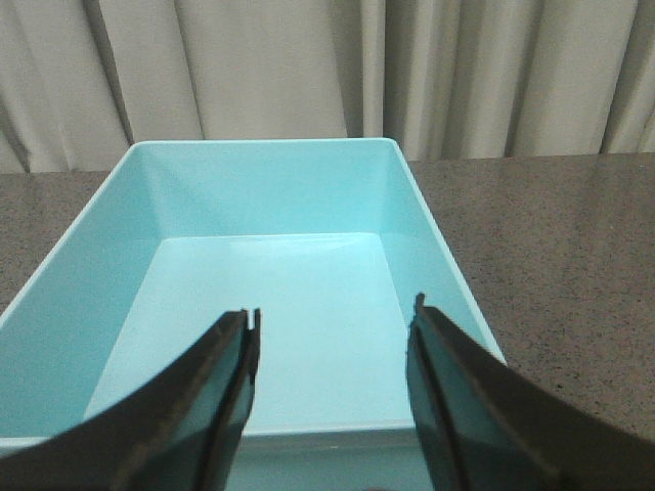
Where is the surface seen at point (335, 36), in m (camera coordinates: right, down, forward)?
(0.008, -0.221, 0.596)

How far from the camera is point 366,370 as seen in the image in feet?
1.144

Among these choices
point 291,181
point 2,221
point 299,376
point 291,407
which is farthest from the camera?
point 2,221

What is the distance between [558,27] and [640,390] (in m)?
0.461

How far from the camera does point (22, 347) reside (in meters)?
0.256

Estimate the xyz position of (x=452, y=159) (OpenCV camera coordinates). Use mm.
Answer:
(178, -91, 717)

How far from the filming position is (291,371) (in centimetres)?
34.8

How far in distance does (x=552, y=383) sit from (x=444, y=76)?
1.414ft

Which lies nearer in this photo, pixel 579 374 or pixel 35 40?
pixel 579 374

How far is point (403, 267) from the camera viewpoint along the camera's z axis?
0.394m

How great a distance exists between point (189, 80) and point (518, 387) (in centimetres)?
57.8

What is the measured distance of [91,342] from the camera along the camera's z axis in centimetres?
33.4

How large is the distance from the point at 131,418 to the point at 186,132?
573mm

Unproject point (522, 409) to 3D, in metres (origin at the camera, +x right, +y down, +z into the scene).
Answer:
(0.028, 0.027, 0.072)

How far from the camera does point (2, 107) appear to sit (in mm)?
596

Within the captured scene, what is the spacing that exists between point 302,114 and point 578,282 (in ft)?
1.197

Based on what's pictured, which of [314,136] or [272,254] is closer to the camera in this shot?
[272,254]

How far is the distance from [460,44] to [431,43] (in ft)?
0.173

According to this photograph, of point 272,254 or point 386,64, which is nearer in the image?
point 272,254

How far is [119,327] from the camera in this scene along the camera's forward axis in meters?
0.383

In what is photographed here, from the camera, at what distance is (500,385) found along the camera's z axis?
7.9cm

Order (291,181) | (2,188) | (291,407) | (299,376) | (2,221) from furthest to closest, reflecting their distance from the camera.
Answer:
(2,188), (2,221), (291,181), (299,376), (291,407)

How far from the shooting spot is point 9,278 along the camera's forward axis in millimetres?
444
